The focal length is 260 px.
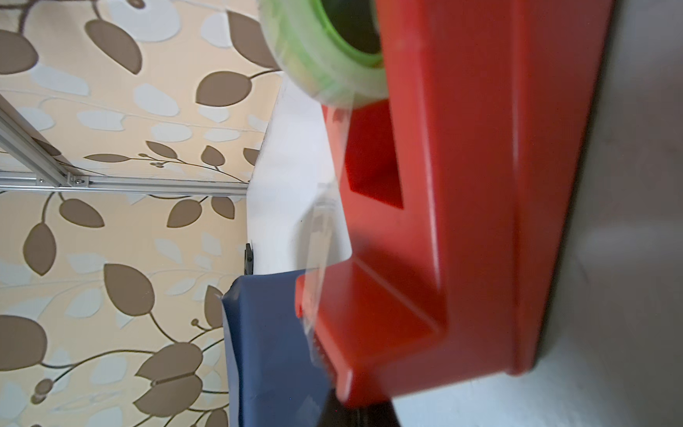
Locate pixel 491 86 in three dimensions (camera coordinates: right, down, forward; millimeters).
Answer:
(30, -24, 49)

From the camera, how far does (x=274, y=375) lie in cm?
17.3

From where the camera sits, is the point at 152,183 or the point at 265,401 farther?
the point at 152,183

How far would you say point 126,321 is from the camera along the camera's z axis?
0.700 meters

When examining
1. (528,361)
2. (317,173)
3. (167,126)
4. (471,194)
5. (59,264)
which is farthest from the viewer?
(59,264)

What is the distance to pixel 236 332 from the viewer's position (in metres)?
0.184

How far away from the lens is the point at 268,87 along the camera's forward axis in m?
0.470

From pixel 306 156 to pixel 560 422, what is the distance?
276 mm

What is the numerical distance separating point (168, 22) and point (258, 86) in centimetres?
14.4

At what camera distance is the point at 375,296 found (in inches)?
3.08

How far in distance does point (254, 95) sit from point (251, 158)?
0.254 m

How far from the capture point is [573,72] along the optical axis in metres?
0.055

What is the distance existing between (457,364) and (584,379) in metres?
0.040

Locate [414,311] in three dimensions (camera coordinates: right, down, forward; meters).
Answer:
(0.020, 0.025, 0.070)

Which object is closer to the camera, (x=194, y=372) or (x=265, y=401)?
(x=265, y=401)

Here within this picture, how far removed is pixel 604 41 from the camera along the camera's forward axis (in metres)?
0.059

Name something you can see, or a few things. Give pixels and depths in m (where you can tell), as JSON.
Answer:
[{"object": "clear tape strip", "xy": [324, 227]}, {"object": "green roll", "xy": [324, 38], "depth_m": 0.057}]

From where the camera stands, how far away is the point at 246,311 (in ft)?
0.590
